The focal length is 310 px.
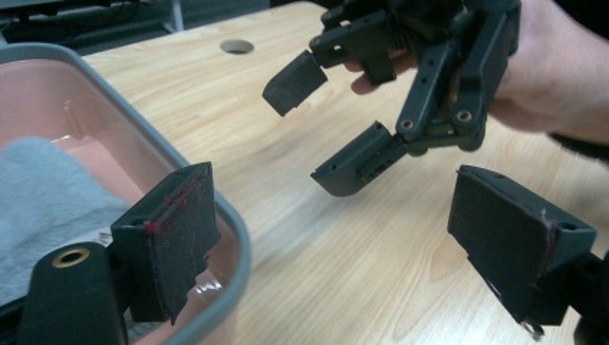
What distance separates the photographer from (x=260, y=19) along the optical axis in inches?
21.55

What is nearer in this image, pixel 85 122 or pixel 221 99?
pixel 85 122

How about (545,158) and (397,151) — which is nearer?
(397,151)

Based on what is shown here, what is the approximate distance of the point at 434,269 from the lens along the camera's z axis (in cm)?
25.2

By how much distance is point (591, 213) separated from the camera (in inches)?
12.47

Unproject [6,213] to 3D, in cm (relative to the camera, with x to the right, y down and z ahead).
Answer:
(-15.6, 2.1, 16.2)

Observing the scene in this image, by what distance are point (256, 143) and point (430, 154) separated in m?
0.194

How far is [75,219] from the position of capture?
0.565ft

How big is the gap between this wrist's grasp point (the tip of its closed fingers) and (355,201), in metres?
0.182

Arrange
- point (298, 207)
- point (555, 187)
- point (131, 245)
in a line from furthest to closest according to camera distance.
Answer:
point (555, 187), point (298, 207), point (131, 245)

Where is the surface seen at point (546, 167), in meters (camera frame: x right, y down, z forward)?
(0.282, -0.006, 0.360)

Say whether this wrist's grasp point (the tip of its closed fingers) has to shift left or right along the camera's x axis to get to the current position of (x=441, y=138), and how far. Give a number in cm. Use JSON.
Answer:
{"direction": "right", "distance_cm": 4.8}

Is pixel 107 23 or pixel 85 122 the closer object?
pixel 85 122

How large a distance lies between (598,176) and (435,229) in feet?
0.798

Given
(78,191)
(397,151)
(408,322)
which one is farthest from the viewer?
(408,322)

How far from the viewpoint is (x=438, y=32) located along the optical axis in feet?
0.478

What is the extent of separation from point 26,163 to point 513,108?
315 mm

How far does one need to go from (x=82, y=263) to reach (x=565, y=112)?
0.242 metres

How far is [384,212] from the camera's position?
28.7 centimetres

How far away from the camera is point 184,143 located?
1.036ft

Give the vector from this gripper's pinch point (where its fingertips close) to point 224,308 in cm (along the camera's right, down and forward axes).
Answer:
(-4.3, 4.9, 1.5)

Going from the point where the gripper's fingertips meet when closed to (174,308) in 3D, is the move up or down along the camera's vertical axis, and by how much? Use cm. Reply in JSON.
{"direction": "down", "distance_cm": 2.5}

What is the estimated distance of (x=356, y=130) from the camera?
1.199 feet

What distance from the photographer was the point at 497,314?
232 mm

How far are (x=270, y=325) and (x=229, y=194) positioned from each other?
11.7 cm

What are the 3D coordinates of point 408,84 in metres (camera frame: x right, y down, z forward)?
(0.152, -0.130, 0.456)

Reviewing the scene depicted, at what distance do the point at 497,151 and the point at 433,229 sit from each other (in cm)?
16.5
